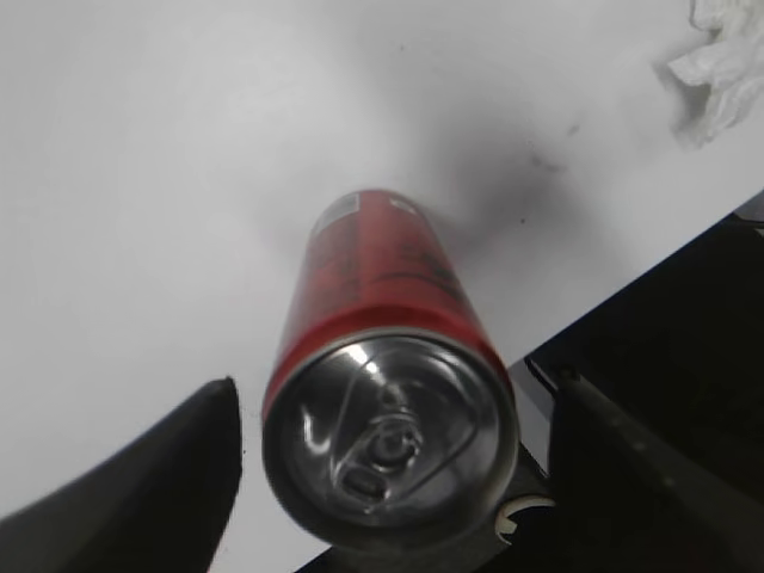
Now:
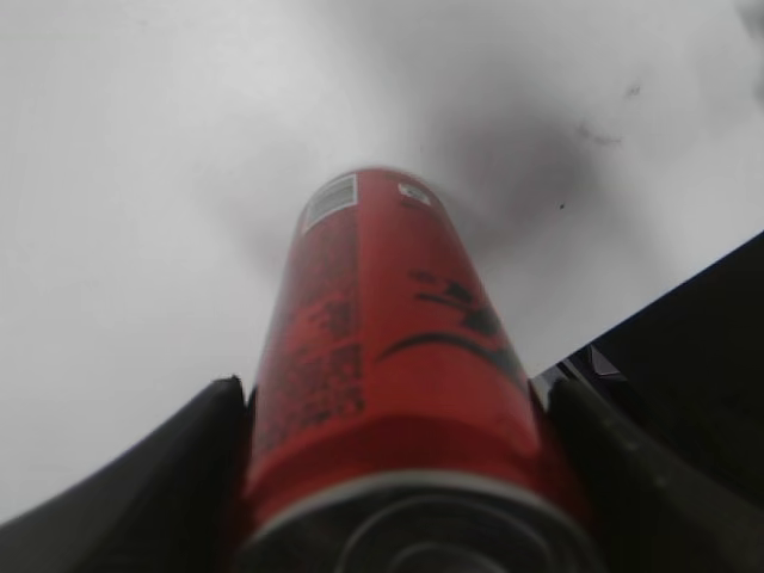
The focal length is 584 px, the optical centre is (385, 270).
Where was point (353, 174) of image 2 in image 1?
[357, 194]
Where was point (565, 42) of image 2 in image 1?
[519, 93]
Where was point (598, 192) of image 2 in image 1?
[552, 209]
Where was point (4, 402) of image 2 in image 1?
[66, 386]
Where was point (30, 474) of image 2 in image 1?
[82, 452]
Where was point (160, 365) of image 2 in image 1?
[198, 353]
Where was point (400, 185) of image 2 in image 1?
[391, 199]
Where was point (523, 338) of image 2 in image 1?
[498, 331]
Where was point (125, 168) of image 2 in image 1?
[180, 190]
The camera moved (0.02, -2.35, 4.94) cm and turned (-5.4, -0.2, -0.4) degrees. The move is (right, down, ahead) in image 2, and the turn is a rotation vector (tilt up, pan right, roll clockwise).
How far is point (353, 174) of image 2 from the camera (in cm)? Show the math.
Same point in image 1: (357, 194)
Lens distortion: small
Without the rotation = (357, 194) rotated by (5.4, 0.2, 0.4) degrees = (359, 137)
Disparity in y = 137 - 174 = -37 px
Pixels from centre = 137 - 270 = -133 px
Depth = (focal length × move down - pixels from centre × move ahead) / disparity = (584 × (-2.35) - (-133) × 4.94) / (-37) = (-1372.4 - (-657.02)) / (-37) = -715.38 / (-37) = 19.3 cm
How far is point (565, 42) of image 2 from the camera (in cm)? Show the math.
Same point in image 1: (519, 93)
Lens distortion: small
Without the rotation = (519, 93) rotated by (5.4, 0.2, 0.4) degrees = (527, 32)
Disparity in x = 527 - 565 = -38 px
Pixels from centre = 527 - 385 = 142 px
Depth = (focal length × move right - pixels from centre × move ahead) / disparity = (584 × 0.02 - 142 × 4.94) / (-38) = (11.68 - 701.48) / (-38) = -689.8 / (-38) = 18.2 cm
